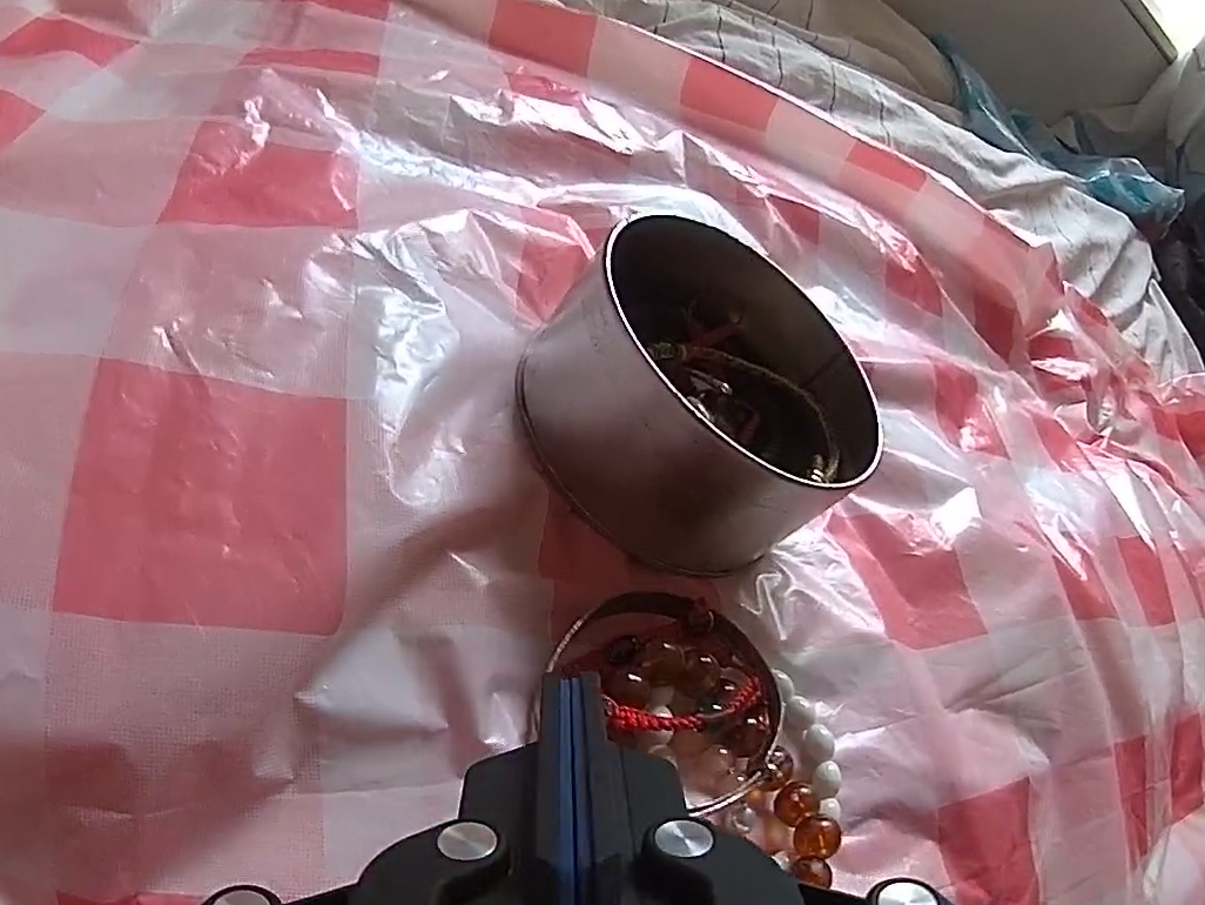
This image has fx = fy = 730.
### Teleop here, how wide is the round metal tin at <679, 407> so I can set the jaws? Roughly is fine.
86 mm

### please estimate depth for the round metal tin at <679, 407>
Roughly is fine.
158 mm

